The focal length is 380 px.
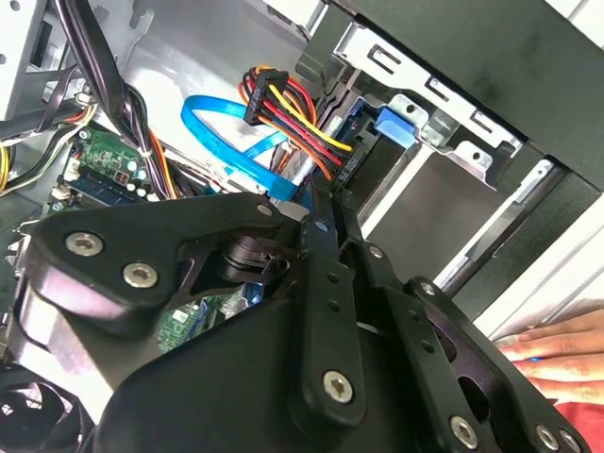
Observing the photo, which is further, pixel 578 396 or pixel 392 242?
pixel 578 396

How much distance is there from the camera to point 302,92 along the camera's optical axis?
20.0 cm

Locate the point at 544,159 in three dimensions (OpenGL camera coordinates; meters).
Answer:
(0.099, 0.026, -0.150)

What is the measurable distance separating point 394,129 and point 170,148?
22.7 centimetres

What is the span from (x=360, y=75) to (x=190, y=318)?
0.961 ft

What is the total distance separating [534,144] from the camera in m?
0.144

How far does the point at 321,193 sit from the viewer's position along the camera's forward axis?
148 mm

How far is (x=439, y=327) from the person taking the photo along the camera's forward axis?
112 mm

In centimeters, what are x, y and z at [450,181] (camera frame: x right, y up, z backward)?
(9.7, 2.7, -24.2)

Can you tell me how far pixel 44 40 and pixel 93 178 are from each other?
0.105 meters

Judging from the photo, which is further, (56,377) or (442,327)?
(442,327)

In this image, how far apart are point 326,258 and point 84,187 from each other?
259 mm

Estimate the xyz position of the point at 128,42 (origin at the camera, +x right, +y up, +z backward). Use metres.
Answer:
(-0.107, 0.112, -0.230)

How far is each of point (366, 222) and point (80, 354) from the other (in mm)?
133

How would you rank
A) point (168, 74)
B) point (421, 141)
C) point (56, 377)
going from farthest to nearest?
1. point (168, 74)
2. point (421, 141)
3. point (56, 377)

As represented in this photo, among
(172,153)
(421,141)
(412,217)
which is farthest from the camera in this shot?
(172,153)

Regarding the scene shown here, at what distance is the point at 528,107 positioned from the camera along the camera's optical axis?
5.34 inches

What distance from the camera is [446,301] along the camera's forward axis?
12.1 cm

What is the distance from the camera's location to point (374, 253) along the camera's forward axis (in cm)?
13.1

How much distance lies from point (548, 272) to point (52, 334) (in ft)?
1.392

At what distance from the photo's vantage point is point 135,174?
307 mm

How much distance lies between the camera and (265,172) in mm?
158
